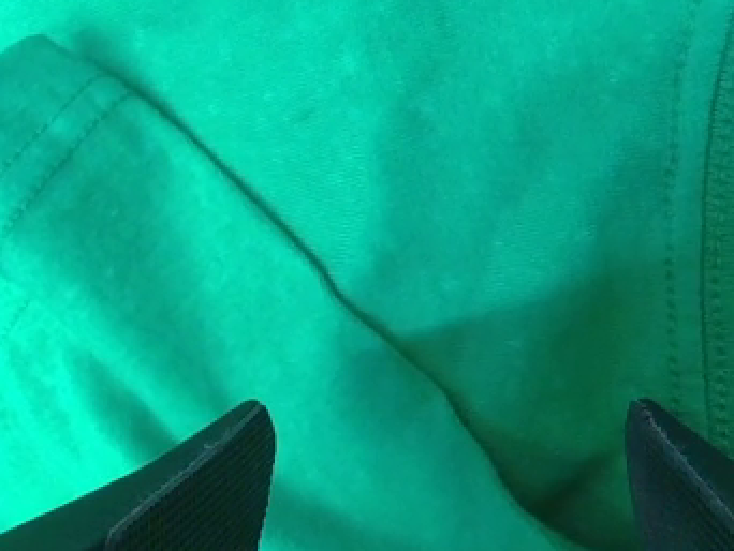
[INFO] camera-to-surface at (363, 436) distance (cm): 17.4
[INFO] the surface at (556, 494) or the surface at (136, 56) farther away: surface at (136, 56)
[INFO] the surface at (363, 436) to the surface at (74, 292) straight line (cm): 7.1
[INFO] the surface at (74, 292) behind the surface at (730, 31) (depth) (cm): 6.5
